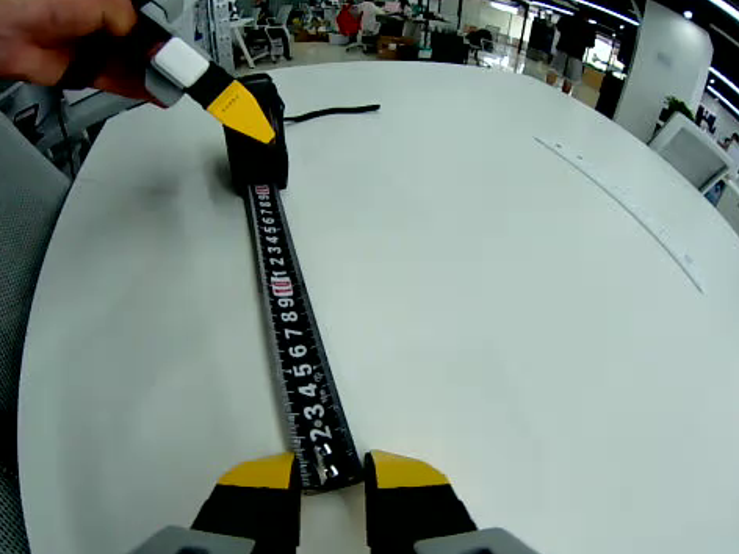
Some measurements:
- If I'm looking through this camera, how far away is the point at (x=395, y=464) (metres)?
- approx. 0.09 metres
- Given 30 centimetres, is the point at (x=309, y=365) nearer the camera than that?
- yes
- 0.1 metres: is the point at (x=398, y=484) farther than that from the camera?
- no
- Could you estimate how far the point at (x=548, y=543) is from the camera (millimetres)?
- approx. 95 millimetres
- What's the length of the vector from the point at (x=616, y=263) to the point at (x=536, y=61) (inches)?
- approx. 242 inches
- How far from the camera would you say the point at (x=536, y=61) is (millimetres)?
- approx. 4280 millimetres
